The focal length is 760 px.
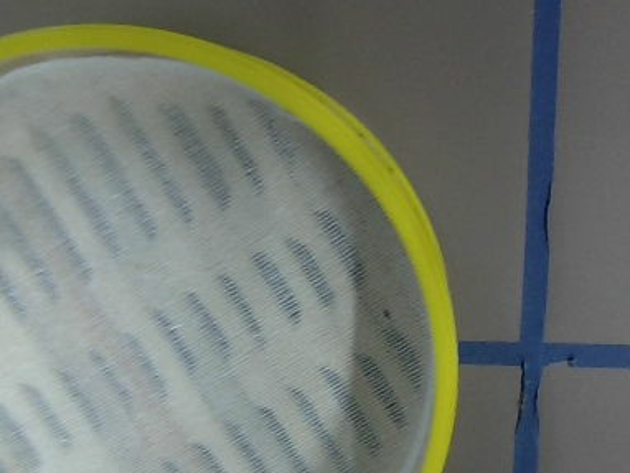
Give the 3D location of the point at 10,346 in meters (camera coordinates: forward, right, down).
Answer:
(0.287, -0.108, 0.040)

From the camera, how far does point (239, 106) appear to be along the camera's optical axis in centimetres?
26.7

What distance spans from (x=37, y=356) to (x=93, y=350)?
0.020m

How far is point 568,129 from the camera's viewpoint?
11.12 inches

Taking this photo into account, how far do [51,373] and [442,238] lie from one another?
0.152 m

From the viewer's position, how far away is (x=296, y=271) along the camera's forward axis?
27.5cm

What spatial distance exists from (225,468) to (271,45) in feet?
0.520

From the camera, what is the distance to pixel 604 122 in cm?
28.1

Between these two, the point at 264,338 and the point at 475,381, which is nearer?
the point at 264,338

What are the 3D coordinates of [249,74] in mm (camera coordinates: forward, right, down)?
(231, -19, -48)

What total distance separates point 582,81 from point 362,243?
10.4 centimetres

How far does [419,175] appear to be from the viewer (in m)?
0.291

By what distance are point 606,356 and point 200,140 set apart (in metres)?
0.178

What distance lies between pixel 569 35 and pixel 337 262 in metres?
0.121

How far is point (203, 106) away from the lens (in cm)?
26.8

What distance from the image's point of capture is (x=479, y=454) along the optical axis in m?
0.307

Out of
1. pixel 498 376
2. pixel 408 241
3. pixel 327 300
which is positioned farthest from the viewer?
pixel 498 376

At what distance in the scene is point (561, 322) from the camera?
0.967 ft

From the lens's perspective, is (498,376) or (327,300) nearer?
(327,300)

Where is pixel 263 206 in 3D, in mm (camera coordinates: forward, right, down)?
(271, -18, -10)

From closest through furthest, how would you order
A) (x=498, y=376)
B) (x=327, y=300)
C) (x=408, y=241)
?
1. (x=408, y=241)
2. (x=327, y=300)
3. (x=498, y=376)

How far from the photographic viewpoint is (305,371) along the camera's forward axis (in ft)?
0.917
